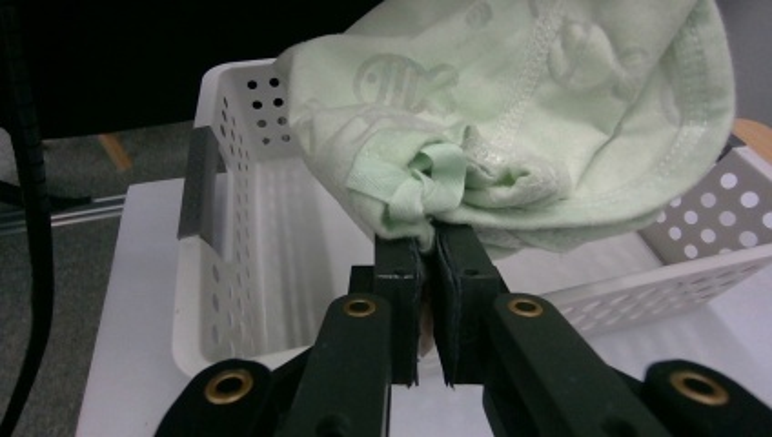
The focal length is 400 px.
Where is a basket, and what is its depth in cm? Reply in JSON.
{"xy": [274, 244], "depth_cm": 26.7}
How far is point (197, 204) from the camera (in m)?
0.182
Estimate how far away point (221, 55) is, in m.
1.062
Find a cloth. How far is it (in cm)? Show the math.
Pixel: (518, 117)
Opposite edges: (294, 127), (729, 127)
Span in pixels = 729 − 294 = 435 px
True span ≈ 10.9 cm
Distance = focal length × true span / span in pixels = 400 × 10.9 / 435 = 10.0 cm
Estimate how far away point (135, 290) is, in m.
0.247
